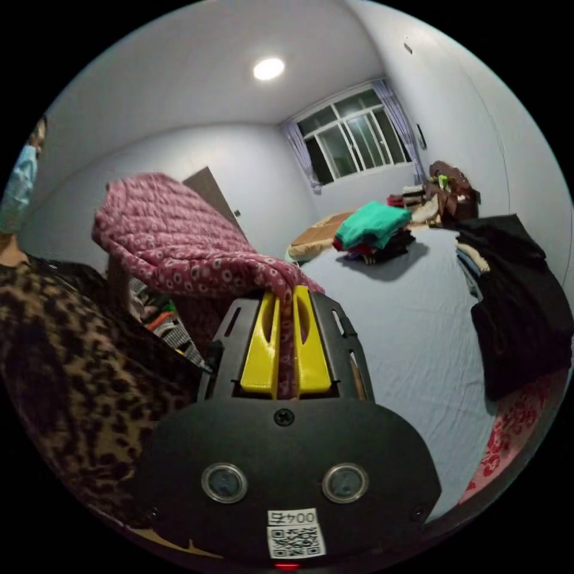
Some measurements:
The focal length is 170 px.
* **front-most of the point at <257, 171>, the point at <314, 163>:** The point at <257, 171>.
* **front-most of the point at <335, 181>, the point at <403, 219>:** The point at <403, 219>.
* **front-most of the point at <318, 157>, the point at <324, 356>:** The point at <324, 356>.
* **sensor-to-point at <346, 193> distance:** 3.12 m.
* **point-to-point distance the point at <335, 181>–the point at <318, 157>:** 0.73 m.
